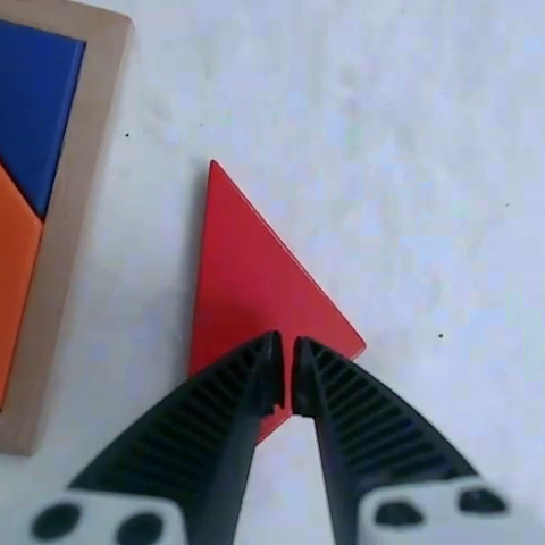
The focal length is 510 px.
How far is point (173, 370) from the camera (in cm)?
14.5
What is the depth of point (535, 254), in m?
0.163
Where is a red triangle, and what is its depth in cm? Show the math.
Pixel: (250, 274)
Opposite edges: (191, 339), (293, 255)
Apparent size = √((293 - 191)² + (339 - 255)²) = 132 px
True size ≈ 3.6 cm
Distance = focal length · true size / apparent size = 510 · 3.6 / 132 = 13.9 cm
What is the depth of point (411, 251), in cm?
15.7
